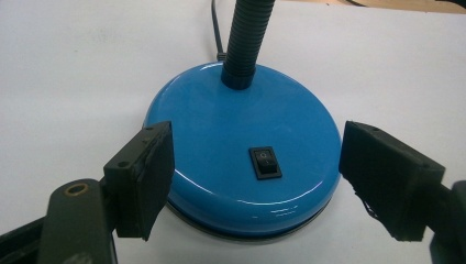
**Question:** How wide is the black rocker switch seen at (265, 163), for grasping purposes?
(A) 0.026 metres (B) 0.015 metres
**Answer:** B

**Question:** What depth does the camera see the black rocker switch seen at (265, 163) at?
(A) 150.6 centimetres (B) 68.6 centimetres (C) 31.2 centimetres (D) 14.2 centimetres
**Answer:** D

